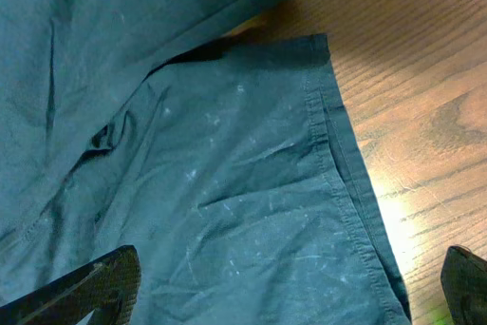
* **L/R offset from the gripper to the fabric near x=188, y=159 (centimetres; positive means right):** -8.0
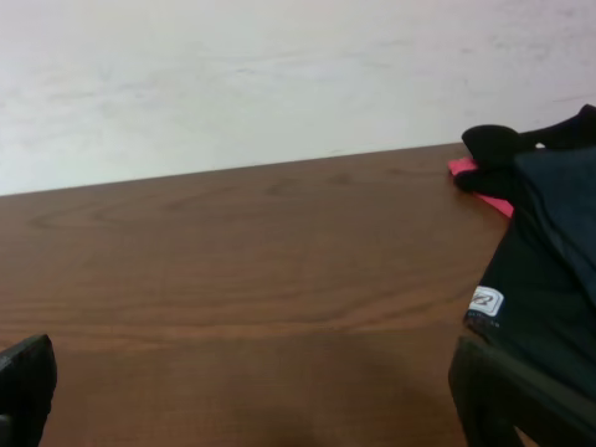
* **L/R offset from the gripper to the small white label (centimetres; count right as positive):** 18.7
